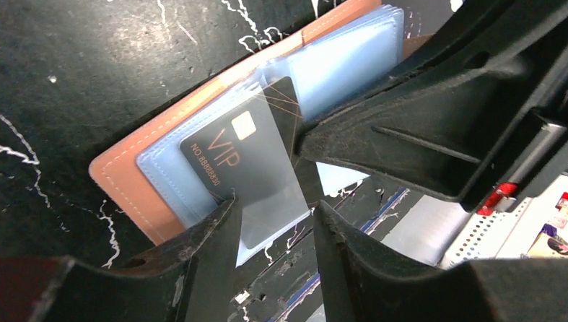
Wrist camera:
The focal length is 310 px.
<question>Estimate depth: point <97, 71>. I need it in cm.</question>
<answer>Around 9.5 centimeters.</answer>
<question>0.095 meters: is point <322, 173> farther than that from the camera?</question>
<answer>yes</answer>
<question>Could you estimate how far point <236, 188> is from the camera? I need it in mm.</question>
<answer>The depth is 143 millimeters.</answer>
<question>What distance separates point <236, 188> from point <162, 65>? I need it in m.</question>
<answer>My estimate is 0.062 meters.</answer>
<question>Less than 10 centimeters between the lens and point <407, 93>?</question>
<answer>no</answer>
